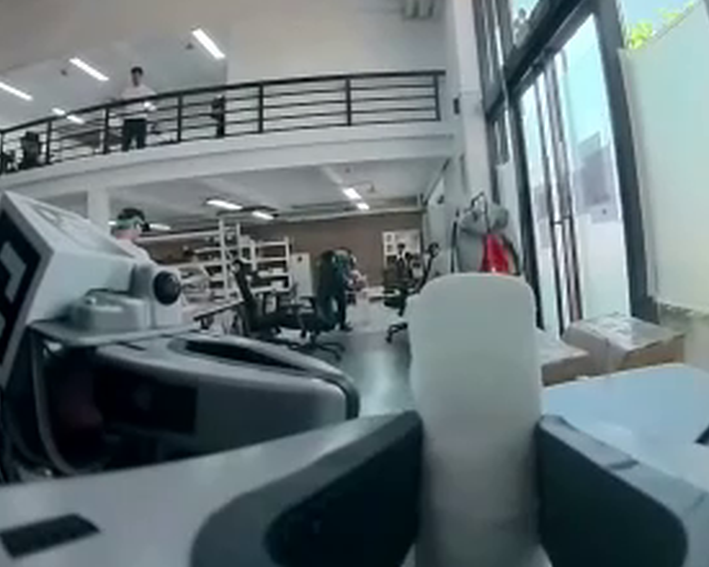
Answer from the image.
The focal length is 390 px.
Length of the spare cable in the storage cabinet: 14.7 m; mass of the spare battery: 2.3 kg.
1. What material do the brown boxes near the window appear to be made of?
Cardboard
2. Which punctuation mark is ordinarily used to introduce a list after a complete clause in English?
A colon
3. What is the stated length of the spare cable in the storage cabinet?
14.7 m
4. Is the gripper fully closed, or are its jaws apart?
Its jaws are apart, around a whitish object.
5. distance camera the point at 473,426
0.3 ft
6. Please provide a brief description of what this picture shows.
The picture shows a gripper's jaws around an upright whitish object in a bright two-level workspace, with office chairs, shelves, people and tall windows in the background.
